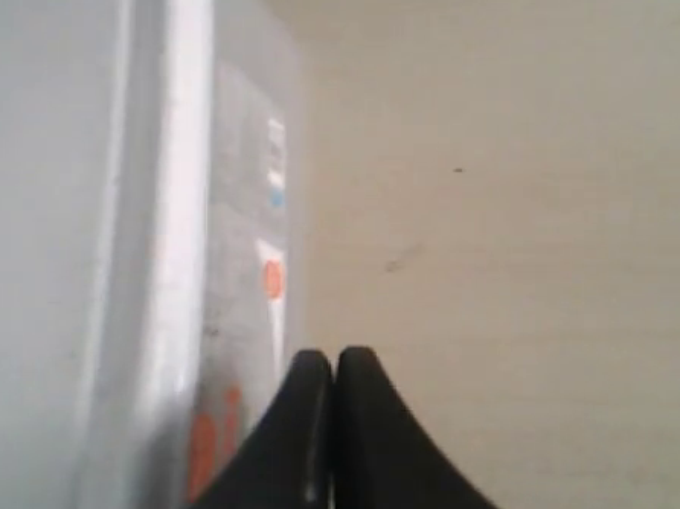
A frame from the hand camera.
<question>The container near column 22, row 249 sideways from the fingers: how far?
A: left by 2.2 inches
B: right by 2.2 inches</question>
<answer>A: left by 2.2 inches</answer>
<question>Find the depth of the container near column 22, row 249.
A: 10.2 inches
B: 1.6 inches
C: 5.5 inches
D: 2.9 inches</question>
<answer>C: 5.5 inches</answer>
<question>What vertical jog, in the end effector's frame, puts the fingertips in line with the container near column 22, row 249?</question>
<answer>Up by 0.6 inches.</answer>
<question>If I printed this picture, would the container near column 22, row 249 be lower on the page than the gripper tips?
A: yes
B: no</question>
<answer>B: no</answer>
